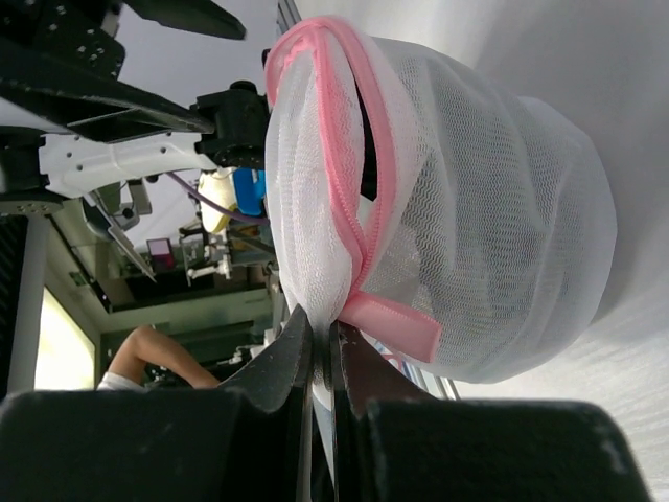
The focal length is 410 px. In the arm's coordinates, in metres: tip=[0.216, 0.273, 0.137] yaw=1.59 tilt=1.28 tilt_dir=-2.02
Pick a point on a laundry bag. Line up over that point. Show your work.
Laundry bag: pixel (470, 264)
Going straight down, the gripper lands at: (587, 263)
Error right in the image: about 0.011 m (as if seen from straight overhead; perspective puts the point's pixel left of the landing spot)
Error up in the image: about 0.017 m
Image right, in the arm's axes = (cos(yaw), sin(yaw)) = (cos(1.59), sin(1.59)) = (-0.019, 1.000)
Image up, in the arm's axes = (-sin(yaw), cos(yaw)) = (-1.000, -0.019)
Move = error right * image right + error up * image up = 0.011 * (-0.019, 1.000) + 0.017 * (-1.000, -0.019) = (-0.017, 0.011) m
New position = tip + move = (0.216, 0.273) + (-0.017, 0.011) = (0.199, 0.284) m
Distance to move = sqrt((-0.017)^2 + 0.011^2) = 0.02025 m
Lined up before moving (within 0.02 m)? 0.02025 >= 0.02, so no
